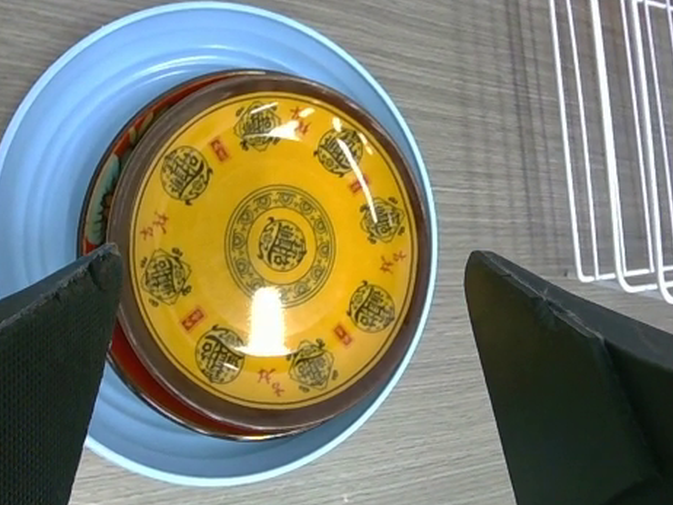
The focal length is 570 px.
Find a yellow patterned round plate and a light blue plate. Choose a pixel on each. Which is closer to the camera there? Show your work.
Yellow patterned round plate: at (270, 219), depth ≈ 25.3 cm
Light blue plate: at (63, 127), depth ≈ 22.2 cm
Compare the depths: 22.2 < 25.3
Answer: light blue plate
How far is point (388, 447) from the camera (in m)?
0.288
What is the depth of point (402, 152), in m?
0.280
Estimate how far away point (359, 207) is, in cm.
27.5
